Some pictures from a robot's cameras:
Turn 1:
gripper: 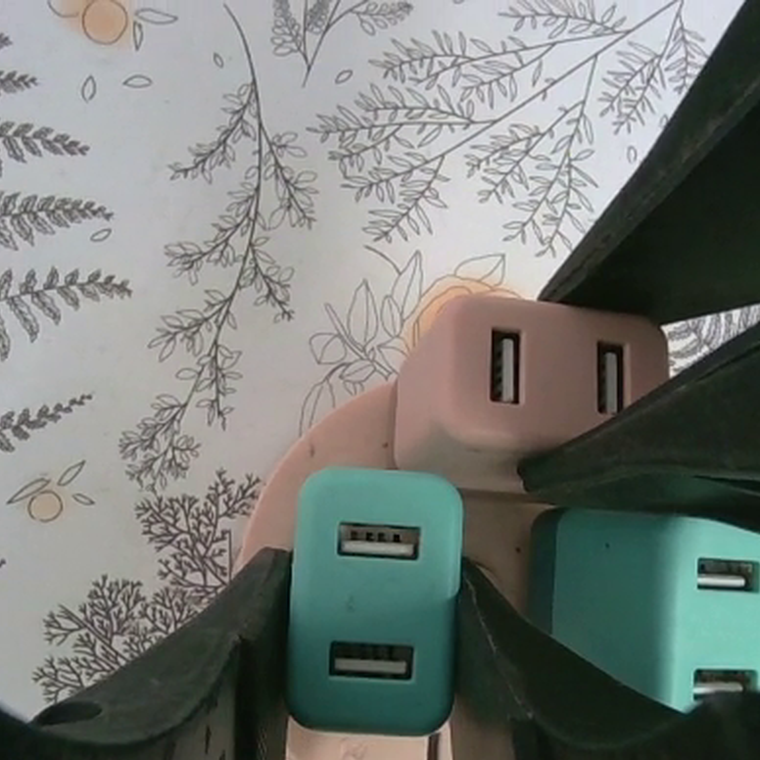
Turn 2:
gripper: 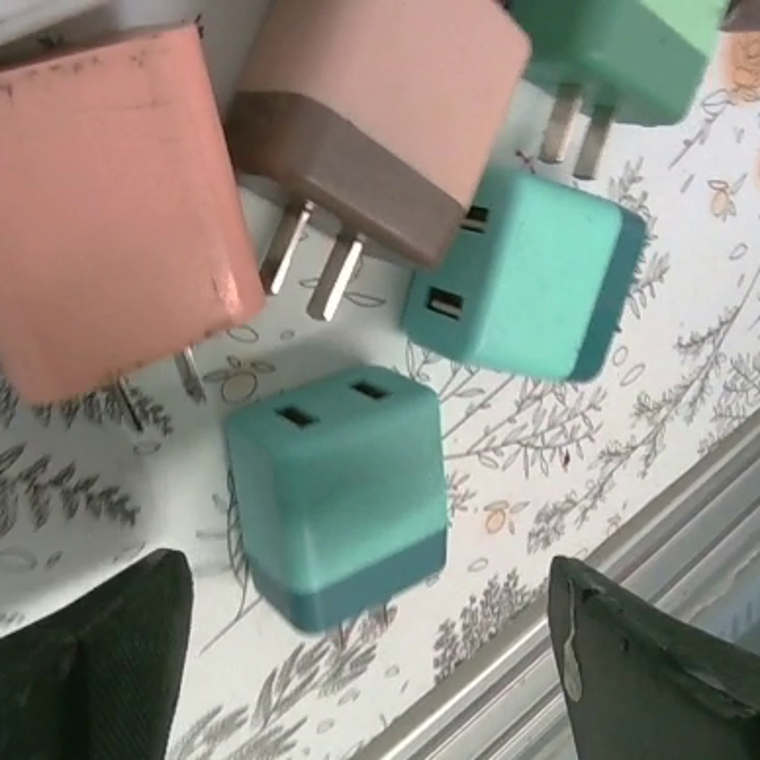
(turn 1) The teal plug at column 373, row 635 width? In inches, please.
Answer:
1.0 inches
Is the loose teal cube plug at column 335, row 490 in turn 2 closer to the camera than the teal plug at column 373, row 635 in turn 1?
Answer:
no
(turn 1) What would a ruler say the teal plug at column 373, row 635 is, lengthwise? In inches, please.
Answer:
1.6 inches
